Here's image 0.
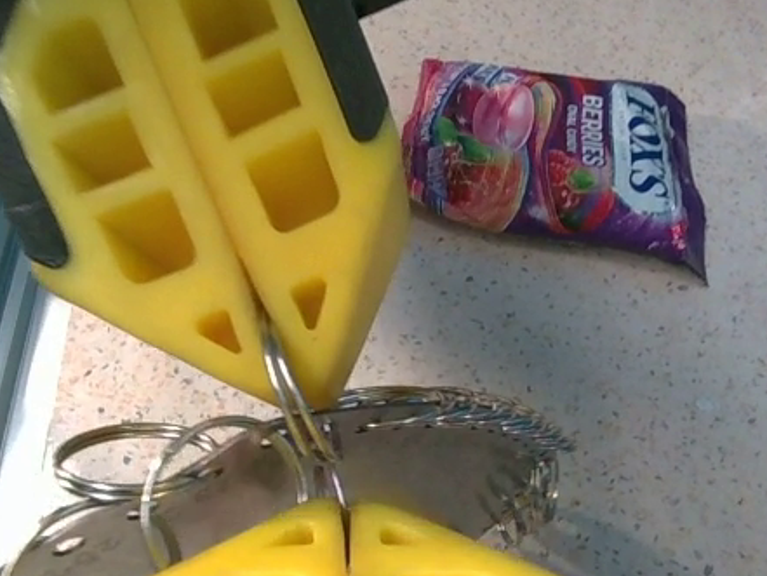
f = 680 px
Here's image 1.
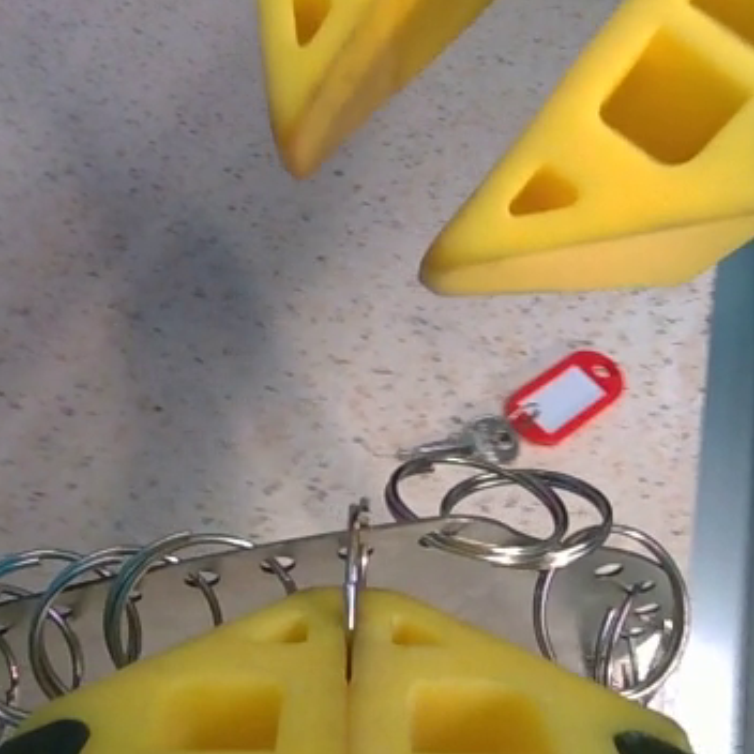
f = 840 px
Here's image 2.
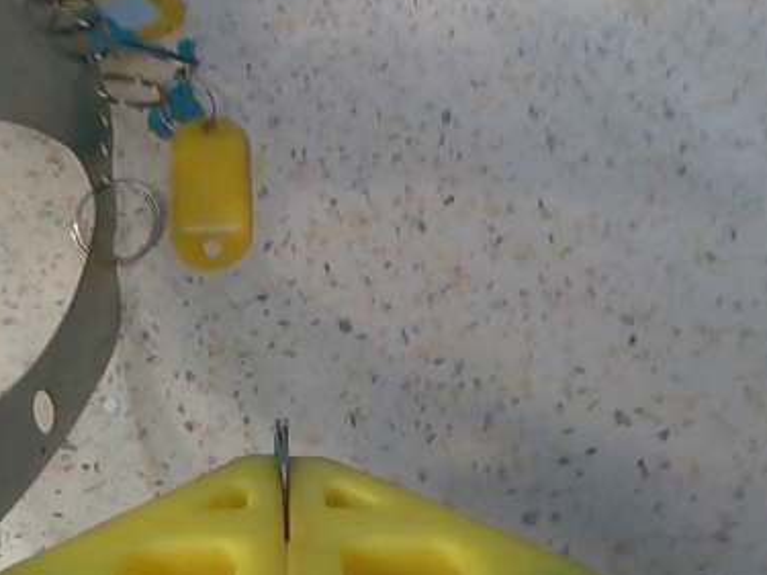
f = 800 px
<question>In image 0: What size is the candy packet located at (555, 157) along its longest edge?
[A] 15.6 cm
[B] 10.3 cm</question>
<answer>[A] 15.6 cm</answer>
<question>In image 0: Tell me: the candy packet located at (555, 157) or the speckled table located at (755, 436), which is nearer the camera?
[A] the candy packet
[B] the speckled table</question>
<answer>[B] the speckled table</answer>
